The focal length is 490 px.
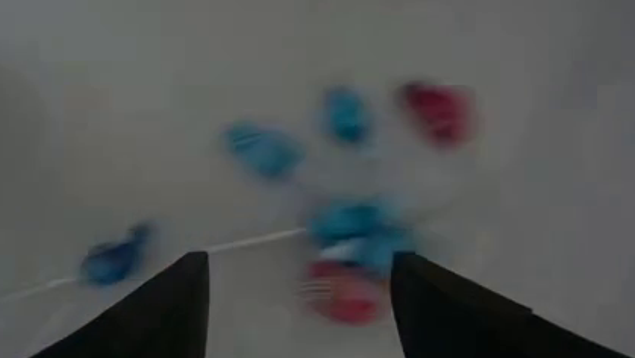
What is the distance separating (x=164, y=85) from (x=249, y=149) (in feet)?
0.183

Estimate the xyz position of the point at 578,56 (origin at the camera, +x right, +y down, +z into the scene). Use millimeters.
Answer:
(119, -56, 241)

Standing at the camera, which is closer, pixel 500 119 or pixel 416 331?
pixel 416 331

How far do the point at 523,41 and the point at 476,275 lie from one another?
111mm

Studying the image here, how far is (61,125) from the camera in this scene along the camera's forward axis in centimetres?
24.4

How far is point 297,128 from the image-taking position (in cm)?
24.1

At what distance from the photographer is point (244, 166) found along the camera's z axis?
9.42 inches

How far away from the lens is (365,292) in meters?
0.232

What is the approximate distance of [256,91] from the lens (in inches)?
9.58

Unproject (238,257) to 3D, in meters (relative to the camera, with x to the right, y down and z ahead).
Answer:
(-0.039, 0.038, 0.236)

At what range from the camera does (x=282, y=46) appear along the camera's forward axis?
24.5 cm

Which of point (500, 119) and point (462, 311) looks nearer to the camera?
point (462, 311)

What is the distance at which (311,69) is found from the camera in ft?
0.800

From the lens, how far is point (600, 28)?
0.242 meters

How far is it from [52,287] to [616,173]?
0.276 meters

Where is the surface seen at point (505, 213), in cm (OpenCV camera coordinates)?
(8.5, 1.6, 23.5)

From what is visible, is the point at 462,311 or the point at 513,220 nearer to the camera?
the point at 462,311

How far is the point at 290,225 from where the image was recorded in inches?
9.32

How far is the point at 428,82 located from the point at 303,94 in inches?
2.33

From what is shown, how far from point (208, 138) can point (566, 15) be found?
0.178 metres

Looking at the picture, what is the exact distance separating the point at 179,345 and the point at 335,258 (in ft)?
0.527
